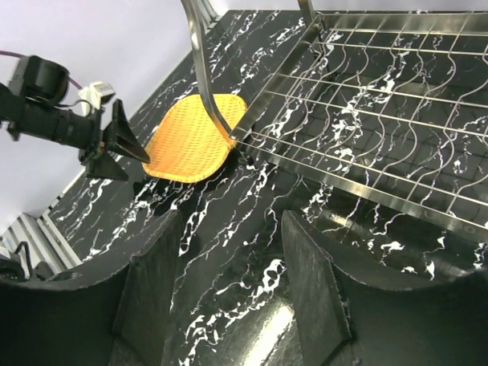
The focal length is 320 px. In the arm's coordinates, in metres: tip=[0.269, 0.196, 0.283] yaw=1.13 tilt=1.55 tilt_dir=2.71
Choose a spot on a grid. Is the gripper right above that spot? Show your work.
Grid: pixel (378, 115)
Going straight down, the gripper lands at: (338, 334)
Gap right in the picture ≈ 0.121 m
Gap up in the picture ≈ 0.284 m
Picture right, in the arm's axes = (cos(yaw), sin(yaw)) = (cos(1.13), sin(1.13)) = (0.427, 0.904)
Picture up, in the arm's axes = (-sin(yaw), cos(yaw)) = (-0.904, 0.427)
Move = gap right × picture right + gap up × picture up = 0.121 × (0.427, 0.904) + 0.284 × (-0.904, 0.427) = (-0.205, 0.231) m
Goal = tip + move = (0.269, 0.196) + (-0.205, 0.231) = (0.064, 0.427) m
Distance to move = √((-0.205)² + 0.231²) = 0.309 m
Lined up (within 0.02 m)? 0.309 ≥ 0.02, so no
